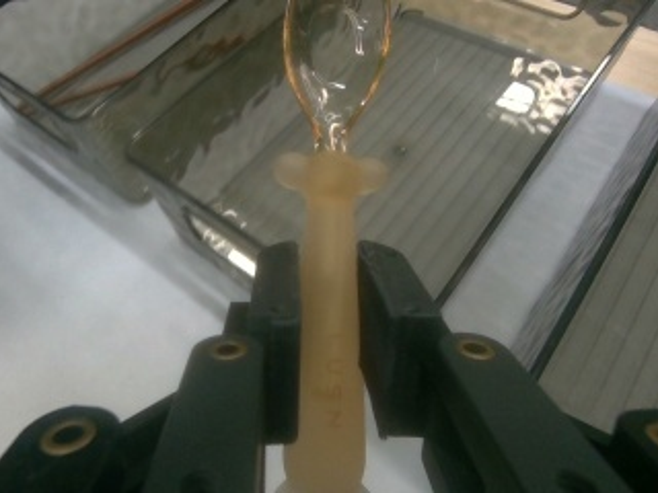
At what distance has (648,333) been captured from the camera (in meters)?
0.230

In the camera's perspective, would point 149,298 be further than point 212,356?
Yes

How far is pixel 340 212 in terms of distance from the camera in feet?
0.286

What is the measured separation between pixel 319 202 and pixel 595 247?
134mm

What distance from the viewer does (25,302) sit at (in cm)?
24.4

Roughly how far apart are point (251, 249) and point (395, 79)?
0.668 ft

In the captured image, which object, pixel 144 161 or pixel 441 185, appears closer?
pixel 144 161

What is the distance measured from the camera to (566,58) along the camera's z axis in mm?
317

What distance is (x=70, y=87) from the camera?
32.7 cm

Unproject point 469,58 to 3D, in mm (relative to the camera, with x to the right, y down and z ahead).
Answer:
(100, -135, 330)

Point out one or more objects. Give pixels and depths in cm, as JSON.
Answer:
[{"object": "small spoon", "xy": [325, 309], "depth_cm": 8.3}]

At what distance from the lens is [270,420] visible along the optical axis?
2.84 inches

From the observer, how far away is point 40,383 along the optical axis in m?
0.222

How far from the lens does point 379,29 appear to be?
0.351ft

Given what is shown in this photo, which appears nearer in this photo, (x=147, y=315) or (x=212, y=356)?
(x=212, y=356)

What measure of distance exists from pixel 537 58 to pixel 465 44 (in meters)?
0.050

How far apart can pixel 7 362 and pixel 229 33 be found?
8.82 inches

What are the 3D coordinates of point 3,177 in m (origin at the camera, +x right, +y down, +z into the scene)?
(-0.227, -0.048, 0.290)
